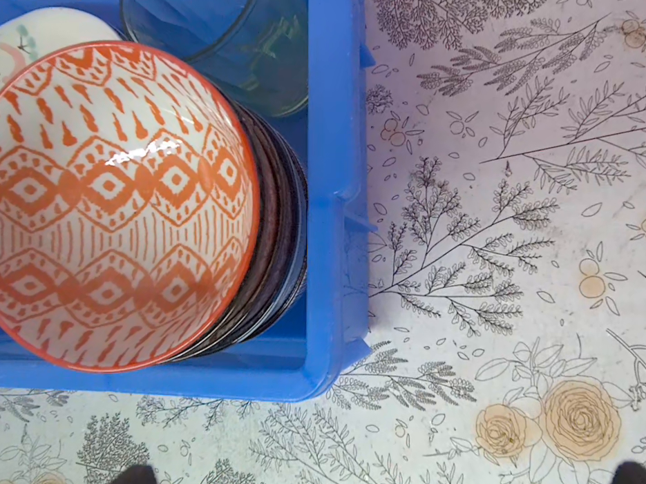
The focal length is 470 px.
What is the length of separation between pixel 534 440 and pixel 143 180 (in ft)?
0.77

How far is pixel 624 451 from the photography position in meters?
0.22

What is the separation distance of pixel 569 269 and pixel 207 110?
19.7 centimetres

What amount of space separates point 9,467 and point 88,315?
0.807 ft

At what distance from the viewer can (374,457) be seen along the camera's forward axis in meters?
0.27

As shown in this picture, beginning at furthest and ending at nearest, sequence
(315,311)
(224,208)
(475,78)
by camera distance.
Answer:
(475,78) → (224,208) → (315,311)

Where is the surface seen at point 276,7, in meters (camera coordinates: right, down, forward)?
(-0.021, -0.108, 0.230)

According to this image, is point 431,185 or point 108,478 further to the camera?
point 108,478

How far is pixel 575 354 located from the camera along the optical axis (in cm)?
23.5

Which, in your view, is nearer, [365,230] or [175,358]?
[175,358]

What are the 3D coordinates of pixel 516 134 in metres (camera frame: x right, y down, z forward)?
(0.114, -0.059, 0.257)

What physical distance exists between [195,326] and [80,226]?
3.45 inches

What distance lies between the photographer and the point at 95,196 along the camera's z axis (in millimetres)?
234

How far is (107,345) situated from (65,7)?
0.26 meters

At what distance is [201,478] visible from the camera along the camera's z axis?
0.32 meters

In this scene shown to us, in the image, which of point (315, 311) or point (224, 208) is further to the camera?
point (224, 208)

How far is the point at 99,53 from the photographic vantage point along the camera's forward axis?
19.1 cm

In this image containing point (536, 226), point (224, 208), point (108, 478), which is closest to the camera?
point (224, 208)

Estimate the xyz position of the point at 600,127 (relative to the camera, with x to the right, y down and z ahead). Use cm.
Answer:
(15.5, -6.0, 23.9)

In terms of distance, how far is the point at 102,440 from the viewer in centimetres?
35.1

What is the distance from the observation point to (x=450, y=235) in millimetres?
267

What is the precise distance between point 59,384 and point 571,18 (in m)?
0.32

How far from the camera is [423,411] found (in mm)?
265
